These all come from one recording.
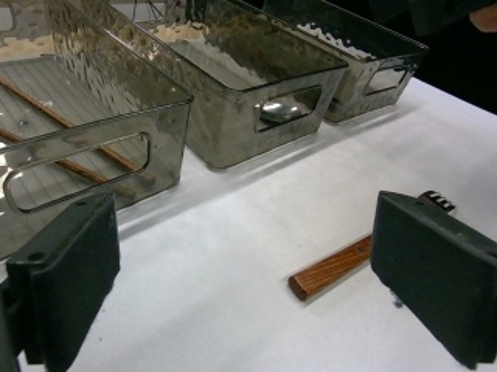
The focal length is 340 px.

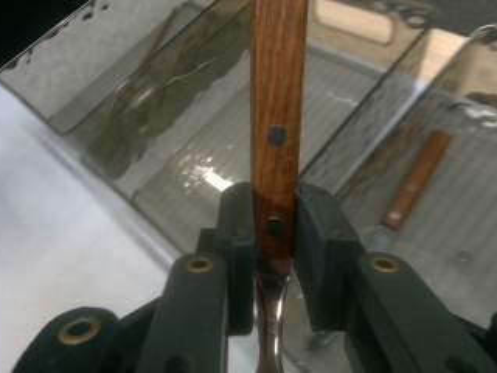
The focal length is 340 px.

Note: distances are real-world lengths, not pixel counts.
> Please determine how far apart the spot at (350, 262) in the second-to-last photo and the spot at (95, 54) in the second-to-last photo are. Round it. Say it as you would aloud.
Twenty-seven centimetres.
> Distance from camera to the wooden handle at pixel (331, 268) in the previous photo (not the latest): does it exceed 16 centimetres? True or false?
True.
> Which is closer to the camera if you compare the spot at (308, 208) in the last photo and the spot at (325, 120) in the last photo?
The spot at (308, 208) in the last photo.
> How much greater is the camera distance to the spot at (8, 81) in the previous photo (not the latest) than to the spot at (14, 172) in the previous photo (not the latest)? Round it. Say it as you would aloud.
Sixteen centimetres.
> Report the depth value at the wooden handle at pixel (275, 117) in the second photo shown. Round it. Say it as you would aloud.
Eight centimetres.
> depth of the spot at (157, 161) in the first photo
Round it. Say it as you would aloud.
Twenty-two centimetres.
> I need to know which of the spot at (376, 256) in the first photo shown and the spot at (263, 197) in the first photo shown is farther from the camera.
The spot at (263, 197) in the first photo shown.
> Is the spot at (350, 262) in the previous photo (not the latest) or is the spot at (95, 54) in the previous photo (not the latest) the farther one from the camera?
The spot at (95, 54) in the previous photo (not the latest).
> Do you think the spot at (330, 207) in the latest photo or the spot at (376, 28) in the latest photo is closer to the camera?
The spot at (330, 207) in the latest photo.
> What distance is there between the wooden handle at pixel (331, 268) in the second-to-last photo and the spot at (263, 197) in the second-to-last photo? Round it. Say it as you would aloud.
Eight centimetres.
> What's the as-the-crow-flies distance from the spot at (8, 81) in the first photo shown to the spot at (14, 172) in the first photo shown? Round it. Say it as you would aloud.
Twenty-two centimetres.
